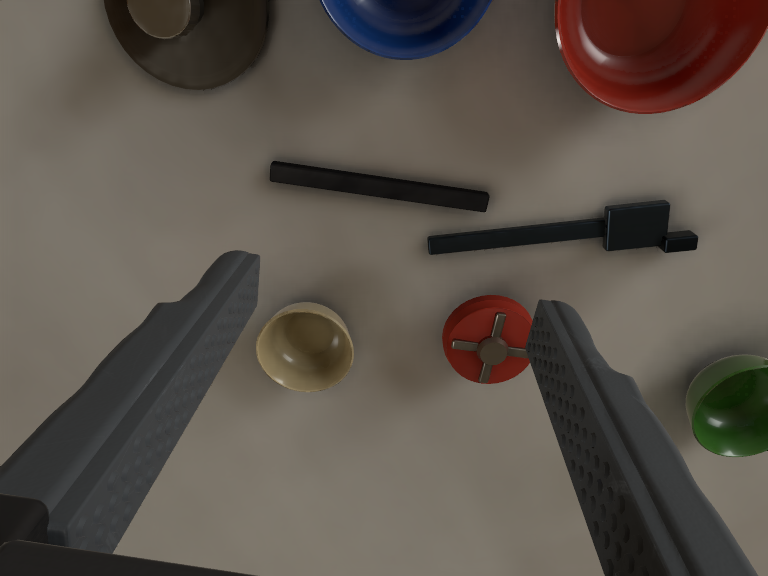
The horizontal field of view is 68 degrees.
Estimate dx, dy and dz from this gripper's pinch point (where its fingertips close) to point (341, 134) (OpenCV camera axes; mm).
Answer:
(-34, -113, 237)

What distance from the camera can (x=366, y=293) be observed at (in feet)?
1.51

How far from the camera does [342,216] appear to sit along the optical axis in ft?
1.42

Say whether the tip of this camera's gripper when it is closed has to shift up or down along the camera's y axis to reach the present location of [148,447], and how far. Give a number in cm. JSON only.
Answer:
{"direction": "down", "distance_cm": 2.3}

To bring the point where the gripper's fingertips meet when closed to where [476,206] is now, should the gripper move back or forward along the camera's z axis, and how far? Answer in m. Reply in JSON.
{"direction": "forward", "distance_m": 0.249}

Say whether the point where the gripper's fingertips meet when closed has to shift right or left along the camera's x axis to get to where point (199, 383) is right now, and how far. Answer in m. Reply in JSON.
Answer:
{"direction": "left", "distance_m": 0.043}

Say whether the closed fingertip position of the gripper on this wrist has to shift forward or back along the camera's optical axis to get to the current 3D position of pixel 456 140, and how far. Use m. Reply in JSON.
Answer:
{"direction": "forward", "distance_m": 0.238}

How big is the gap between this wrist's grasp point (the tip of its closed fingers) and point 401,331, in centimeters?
31.0

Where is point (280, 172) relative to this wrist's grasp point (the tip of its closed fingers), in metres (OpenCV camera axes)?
(-0.077, -0.087, 0.239)

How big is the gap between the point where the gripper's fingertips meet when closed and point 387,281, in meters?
0.29

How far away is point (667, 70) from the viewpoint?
368 millimetres

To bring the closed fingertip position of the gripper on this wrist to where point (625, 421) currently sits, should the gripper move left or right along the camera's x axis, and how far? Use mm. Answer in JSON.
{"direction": "right", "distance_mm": 44}

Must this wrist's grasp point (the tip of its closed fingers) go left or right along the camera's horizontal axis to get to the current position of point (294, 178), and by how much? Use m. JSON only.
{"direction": "left", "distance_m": 0.068}

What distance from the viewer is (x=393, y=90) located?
0.39 m

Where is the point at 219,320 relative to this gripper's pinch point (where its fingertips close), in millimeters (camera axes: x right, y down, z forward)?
(-41, 3, -39)

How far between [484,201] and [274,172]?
153mm

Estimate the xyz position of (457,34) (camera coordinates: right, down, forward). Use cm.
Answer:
(4.3, -14.9, 33.5)

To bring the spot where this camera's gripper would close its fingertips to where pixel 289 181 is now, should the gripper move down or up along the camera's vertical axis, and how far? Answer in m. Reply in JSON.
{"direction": "up", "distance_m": 0.081}
